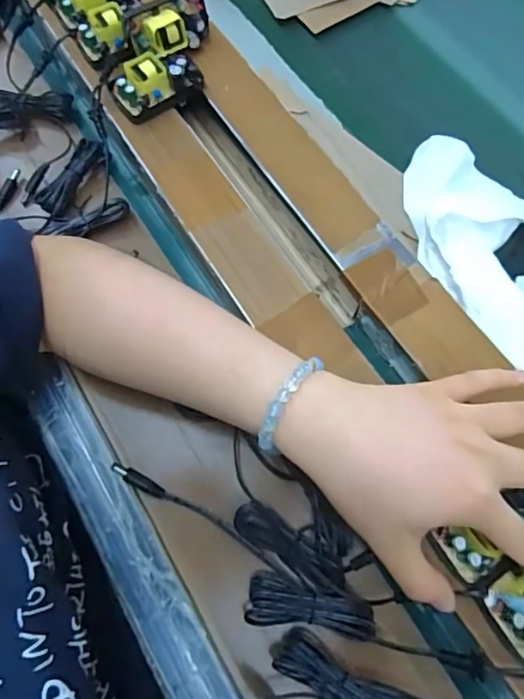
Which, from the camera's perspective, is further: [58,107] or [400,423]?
[58,107]

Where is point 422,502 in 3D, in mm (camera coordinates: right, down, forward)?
(76, 68, 255)

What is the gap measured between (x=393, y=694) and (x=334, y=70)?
0.484m

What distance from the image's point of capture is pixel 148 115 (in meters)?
0.375

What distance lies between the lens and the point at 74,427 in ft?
1.194

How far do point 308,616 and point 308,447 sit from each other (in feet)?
0.425

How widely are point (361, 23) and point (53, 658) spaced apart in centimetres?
56.9

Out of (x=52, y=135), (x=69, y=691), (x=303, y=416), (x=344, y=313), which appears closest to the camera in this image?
(x=303, y=416)

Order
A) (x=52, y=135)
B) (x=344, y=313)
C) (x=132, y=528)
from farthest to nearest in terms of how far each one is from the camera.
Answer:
(x=52, y=135), (x=344, y=313), (x=132, y=528)

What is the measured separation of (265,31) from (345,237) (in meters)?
0.277

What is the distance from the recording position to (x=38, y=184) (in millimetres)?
415

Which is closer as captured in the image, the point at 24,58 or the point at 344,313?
the point at 344,313

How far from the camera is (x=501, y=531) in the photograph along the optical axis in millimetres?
262

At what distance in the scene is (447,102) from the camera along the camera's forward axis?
1.525ft

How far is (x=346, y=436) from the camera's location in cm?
25.7

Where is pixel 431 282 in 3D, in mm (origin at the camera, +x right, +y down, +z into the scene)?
(116, -50, 345)

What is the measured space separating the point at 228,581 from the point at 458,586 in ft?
0.512

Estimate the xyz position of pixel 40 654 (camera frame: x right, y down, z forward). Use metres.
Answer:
(-0.111, 0.148, 0.288)

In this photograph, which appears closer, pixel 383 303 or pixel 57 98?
pixel 383 303

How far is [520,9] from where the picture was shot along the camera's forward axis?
49.7 cm

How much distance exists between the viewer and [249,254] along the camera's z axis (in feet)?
1.180

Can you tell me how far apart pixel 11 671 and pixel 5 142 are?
393 millimetres

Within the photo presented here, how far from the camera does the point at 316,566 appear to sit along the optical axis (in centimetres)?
33.9
